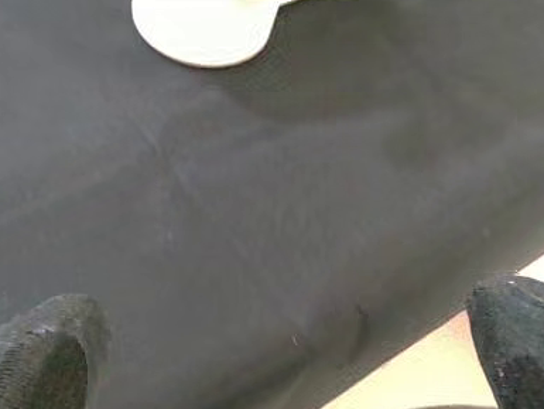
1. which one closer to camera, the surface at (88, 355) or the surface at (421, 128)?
Measured from the camera, the closer of the surface at (88, 355) and the surface at (421, 128) is the surface at (88, 355).
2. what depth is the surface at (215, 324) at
In camera coordinates, the surface at (215, 324) has a depth of 8.3in.
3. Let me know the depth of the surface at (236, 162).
Judging by eye, the surface at (236, 162) is 9.9in from the camera.
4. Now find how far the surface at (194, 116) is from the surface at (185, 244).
Measured point to point, the surface at (185, 244) and the surface at (194, 116) are 2.5in apart.
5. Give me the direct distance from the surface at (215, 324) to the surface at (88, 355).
In the real scene, the surface at (215, 324) and the surface at (88, 355) are separated by 4.9in, point to point.
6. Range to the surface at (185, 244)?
In camera coordinates, the surface at (185, 244) has a depth of 8.9in.
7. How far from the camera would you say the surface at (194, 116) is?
In this image, the depth of the surface at (194, 116) is roughly 10.2in.
